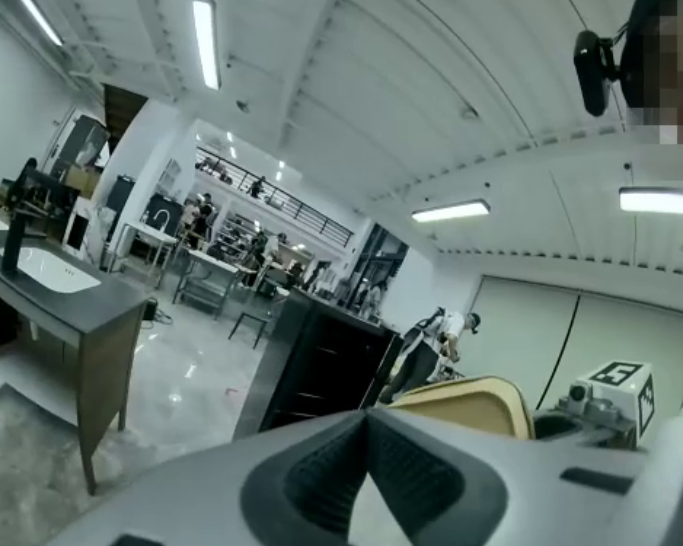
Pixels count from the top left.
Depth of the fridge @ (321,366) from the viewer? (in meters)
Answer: 0.872 m
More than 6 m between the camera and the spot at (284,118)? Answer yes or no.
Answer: no
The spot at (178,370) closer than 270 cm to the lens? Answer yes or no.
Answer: yes
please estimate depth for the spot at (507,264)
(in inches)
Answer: 130.9 in
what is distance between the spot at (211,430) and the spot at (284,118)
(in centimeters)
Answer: 334.6 cm
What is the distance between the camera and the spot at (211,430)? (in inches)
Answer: 44.0 in
